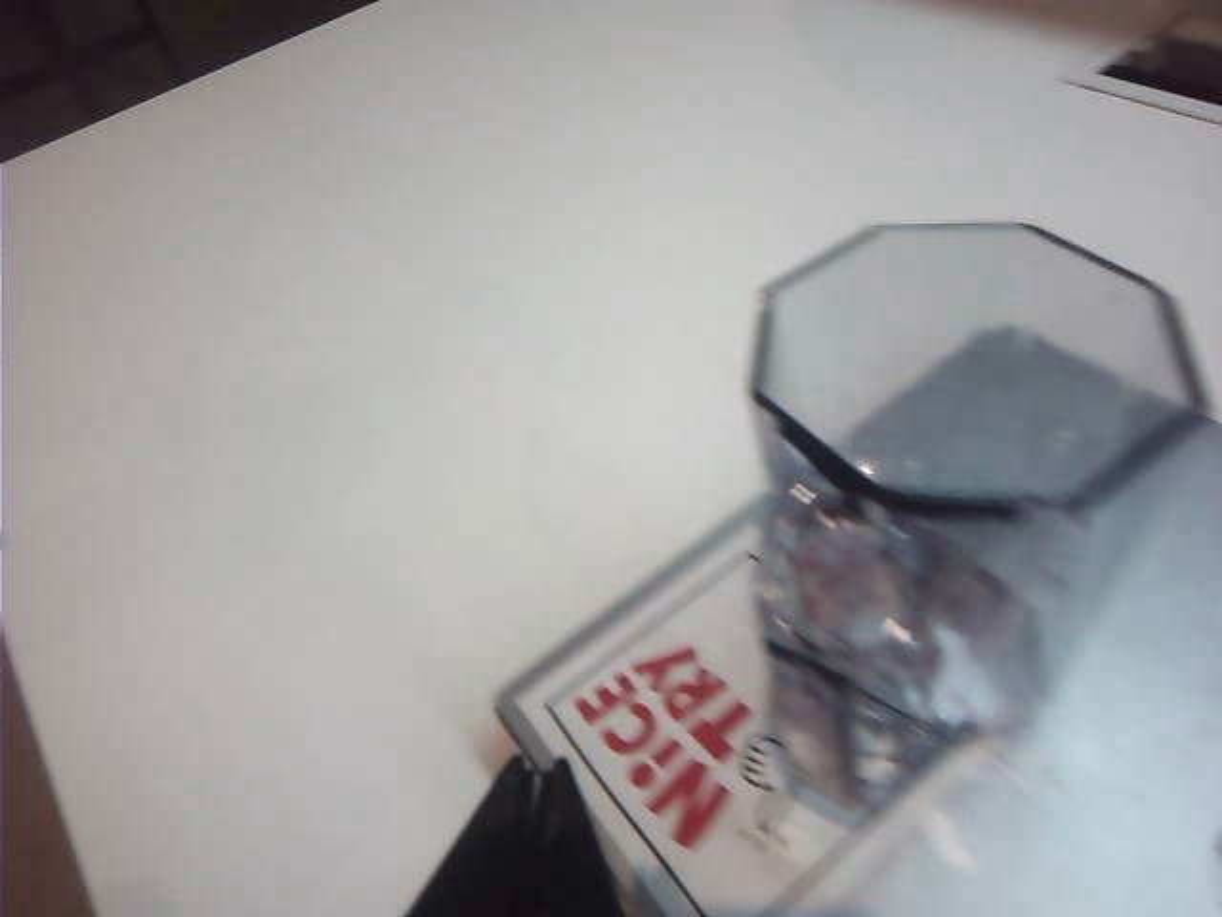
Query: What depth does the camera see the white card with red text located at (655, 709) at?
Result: Depth: 0.24 meters.
